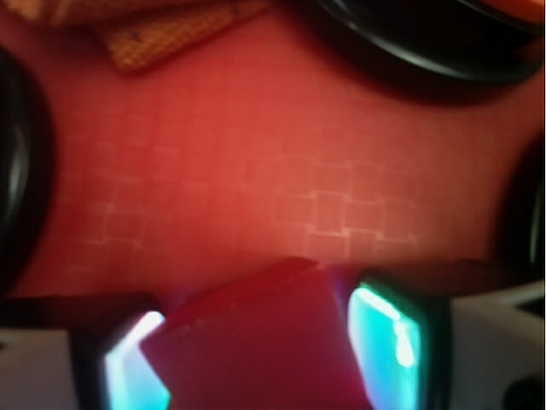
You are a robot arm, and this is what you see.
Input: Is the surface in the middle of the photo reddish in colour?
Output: Yes, it is reddish.
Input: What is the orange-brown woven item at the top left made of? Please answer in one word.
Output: Fabric
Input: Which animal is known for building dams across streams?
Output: The beaver is known for building dams across streams.
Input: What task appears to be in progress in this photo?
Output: A gripper appears to be grasping or handling a red object.
Input: If I'm looking through this camera, how far away is the block seen at <256, 333> (centimetres)? A rough figure will do.
Output: Approximately 4 cm
